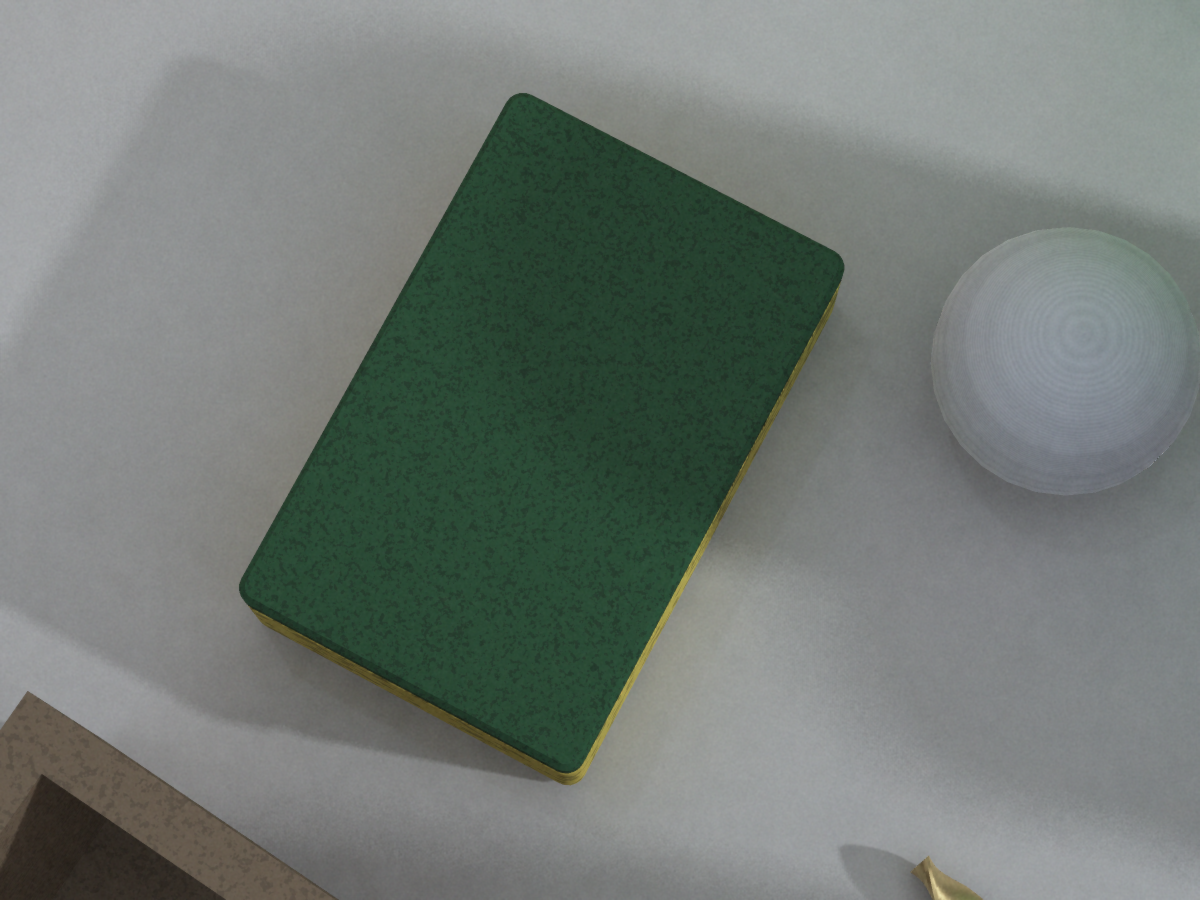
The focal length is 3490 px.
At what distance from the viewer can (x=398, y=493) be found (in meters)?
0.546

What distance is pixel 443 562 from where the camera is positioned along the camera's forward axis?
54.4 cm

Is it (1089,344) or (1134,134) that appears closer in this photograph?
(1089,344)

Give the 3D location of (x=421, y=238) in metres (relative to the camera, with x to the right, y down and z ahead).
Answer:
(-0.030, -0.035, 0.584)

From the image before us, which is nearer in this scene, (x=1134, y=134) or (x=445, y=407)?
(x=445, y=407)

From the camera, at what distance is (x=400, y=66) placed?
589 mm

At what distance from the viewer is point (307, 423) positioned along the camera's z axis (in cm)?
57.9

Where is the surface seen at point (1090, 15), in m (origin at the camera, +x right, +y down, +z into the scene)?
(0.083, -0.073, 0.591)

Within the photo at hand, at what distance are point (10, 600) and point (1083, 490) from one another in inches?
6.91

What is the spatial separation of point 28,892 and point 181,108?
136 millimetres

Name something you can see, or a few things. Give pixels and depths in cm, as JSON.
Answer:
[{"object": "sponge", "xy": [543, 437], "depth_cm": 54.8}]

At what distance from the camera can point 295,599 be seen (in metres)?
0.543

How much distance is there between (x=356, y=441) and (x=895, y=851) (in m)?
0.110

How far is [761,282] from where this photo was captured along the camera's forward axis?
552 mm

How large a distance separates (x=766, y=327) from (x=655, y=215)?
0.025m

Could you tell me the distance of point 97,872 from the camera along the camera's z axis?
22.17 inches

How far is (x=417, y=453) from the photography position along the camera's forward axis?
54.7 centimetres
